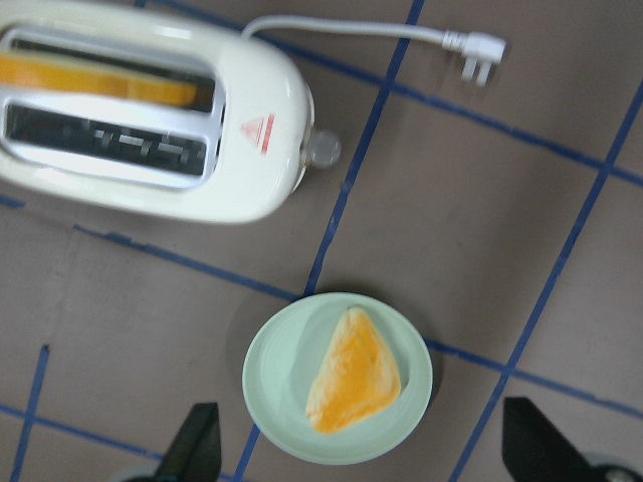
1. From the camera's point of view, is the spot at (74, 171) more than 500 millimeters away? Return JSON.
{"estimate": false}
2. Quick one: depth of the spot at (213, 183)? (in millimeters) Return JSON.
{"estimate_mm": 305}
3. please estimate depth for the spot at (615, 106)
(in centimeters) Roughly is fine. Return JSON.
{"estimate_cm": 45}
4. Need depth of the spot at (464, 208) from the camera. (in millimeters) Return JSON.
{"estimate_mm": 471}
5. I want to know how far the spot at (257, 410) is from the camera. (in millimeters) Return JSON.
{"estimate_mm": 496}
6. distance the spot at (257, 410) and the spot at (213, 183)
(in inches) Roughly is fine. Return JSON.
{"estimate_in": 11}
